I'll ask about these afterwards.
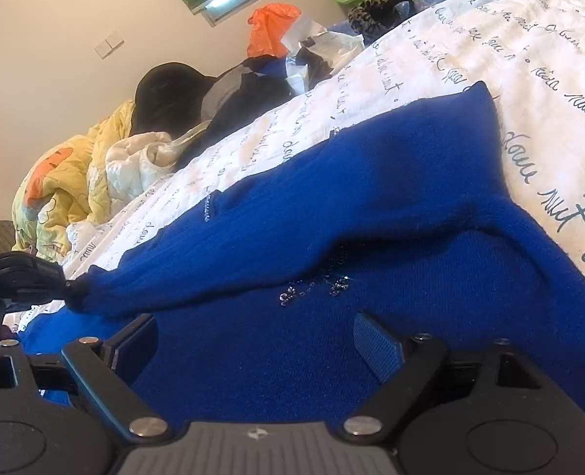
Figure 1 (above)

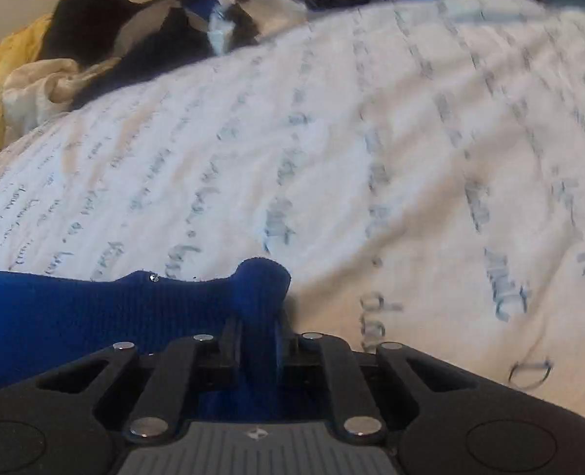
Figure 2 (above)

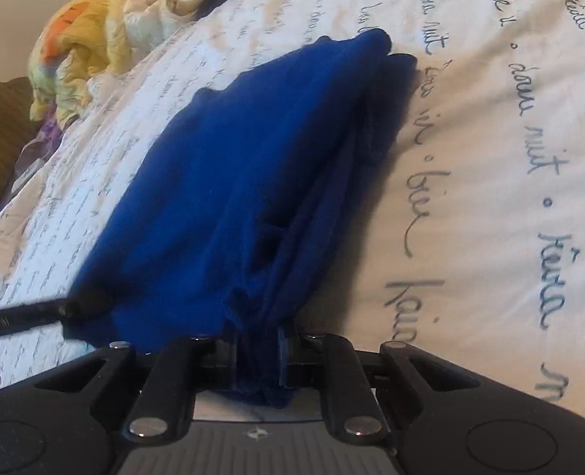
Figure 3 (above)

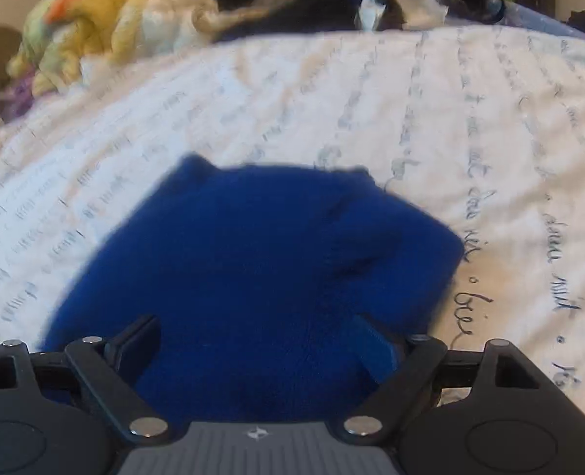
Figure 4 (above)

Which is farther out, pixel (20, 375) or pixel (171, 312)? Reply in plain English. Between pixel (20, 375) and pixel (171, 312), the greater distance from the camera belongs to pixel (171, 312).
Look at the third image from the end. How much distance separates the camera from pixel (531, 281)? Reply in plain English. The estimated depth of pixel (531, 281) from the camera is 157 mm.
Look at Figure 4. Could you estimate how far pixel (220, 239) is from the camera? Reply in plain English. Measured from the camera, pixel (220, 239) is 222 mm away.
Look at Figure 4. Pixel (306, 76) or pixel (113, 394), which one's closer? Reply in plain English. Depth-wise, of pixel (113, 394) and pixel (306, 76), the nearer is pixel (113, 394).
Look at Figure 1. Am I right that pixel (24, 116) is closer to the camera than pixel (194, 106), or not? No.
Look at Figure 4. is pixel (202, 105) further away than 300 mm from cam Yes.
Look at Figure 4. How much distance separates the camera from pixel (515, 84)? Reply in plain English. The z-distance from the camera to pixel (515, 84) is 374 mm.
